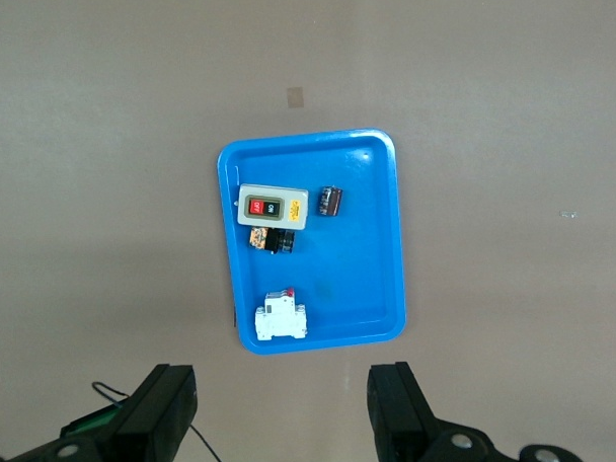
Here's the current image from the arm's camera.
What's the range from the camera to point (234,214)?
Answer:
584 mm
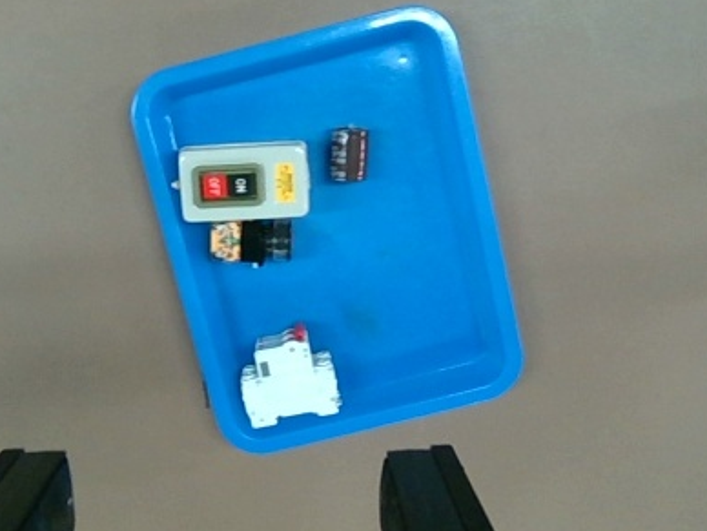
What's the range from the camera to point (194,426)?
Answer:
630 mm
